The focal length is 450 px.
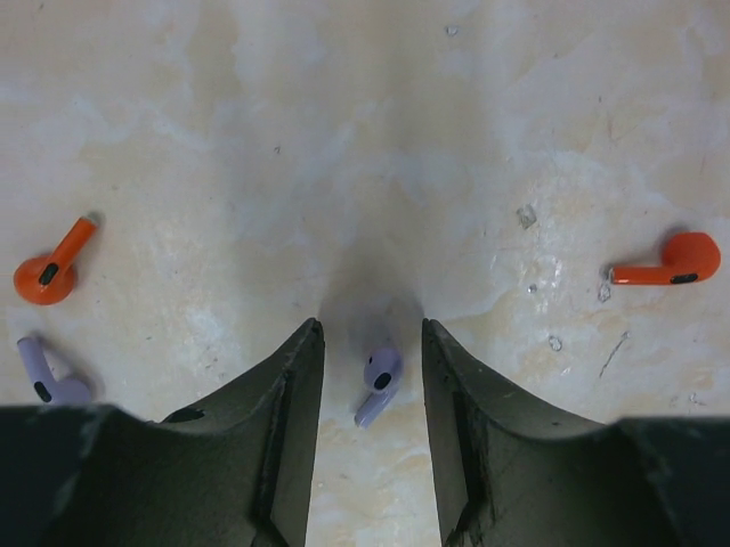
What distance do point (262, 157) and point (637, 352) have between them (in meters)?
0.15

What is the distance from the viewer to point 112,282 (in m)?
0.15

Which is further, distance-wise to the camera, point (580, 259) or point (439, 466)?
point (580, 259)

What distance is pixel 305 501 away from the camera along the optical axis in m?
0.11

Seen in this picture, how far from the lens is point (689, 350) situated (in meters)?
0.16

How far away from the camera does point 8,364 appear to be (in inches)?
6.18

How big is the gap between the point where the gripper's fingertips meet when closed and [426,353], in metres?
0.02

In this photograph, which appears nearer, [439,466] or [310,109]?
[439,466]

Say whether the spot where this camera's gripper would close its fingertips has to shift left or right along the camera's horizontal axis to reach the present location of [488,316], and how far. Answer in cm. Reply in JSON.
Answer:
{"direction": "right", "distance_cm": 4.0}

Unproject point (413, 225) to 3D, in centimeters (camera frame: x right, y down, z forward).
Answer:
(1.4, -1.6, 14.6)

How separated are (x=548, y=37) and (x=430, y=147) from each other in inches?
1.86

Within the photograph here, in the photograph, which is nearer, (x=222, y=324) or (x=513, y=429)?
(x=513, y=429)

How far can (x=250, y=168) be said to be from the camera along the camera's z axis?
0.463 feet

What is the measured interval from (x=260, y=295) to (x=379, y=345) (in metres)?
0.04

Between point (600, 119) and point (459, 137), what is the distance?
0.04m

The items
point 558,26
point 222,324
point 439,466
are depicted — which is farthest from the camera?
point 222,324

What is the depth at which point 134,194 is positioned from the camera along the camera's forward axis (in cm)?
14.3

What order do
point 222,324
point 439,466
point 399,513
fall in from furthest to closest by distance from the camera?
point 399,513
point 222,324
point 439,466

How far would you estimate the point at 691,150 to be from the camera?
0.14m

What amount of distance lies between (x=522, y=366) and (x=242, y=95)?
0.13m

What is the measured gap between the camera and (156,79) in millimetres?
135

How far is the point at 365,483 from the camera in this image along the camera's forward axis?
170 mm

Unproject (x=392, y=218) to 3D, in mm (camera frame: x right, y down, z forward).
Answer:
(7, -18, 146)

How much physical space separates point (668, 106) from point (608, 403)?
0.10 m

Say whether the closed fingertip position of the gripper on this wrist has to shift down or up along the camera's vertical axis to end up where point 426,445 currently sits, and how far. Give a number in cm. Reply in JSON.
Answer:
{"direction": "down", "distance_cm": 4.5}

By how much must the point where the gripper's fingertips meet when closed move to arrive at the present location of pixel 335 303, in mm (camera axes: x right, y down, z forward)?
(-13, -9, 3)

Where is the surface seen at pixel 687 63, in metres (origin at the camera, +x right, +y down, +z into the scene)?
(0.097, -0.065, 0.135)
